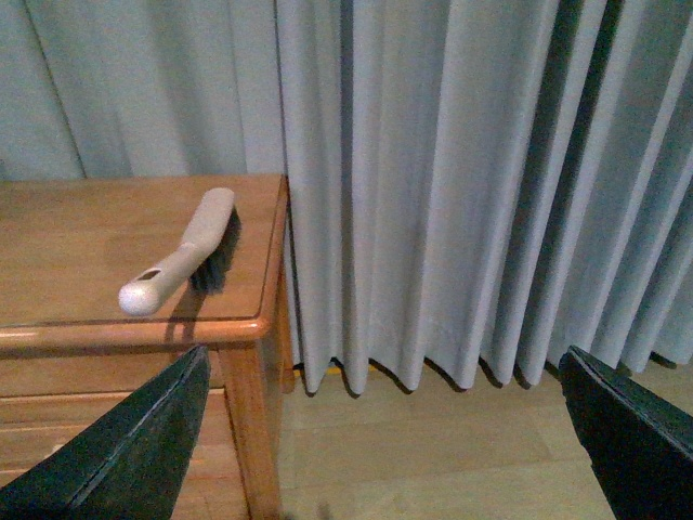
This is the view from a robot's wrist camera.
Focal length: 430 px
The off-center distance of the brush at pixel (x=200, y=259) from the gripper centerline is 144 millimetres to the left.
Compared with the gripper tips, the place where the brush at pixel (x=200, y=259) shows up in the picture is higher.
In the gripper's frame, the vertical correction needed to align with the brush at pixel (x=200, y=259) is 126 millimetres down.
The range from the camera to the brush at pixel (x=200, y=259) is 400 millimetres.
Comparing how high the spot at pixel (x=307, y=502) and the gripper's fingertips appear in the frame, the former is lower.
